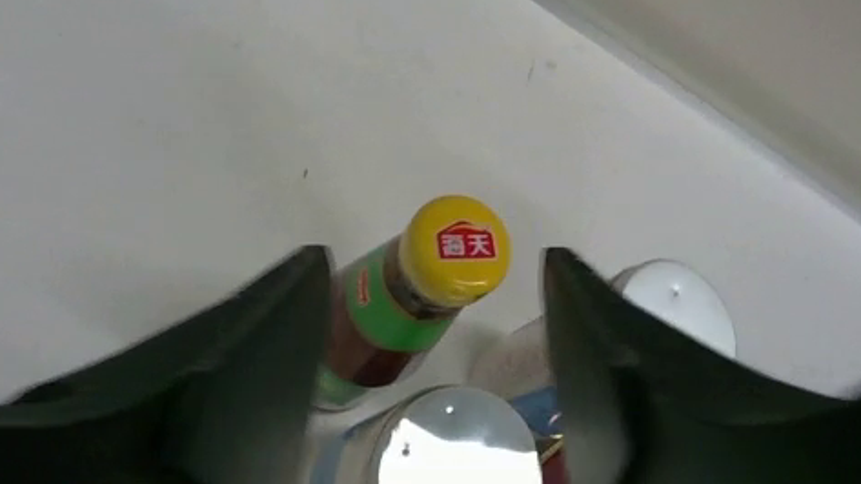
The gap from the gripper tips to the yellow cap @ (455,242) is around six centimetres.
The yellow-capped bottle @ (399,297) has a depth from the camera of twenty-three centimetres.
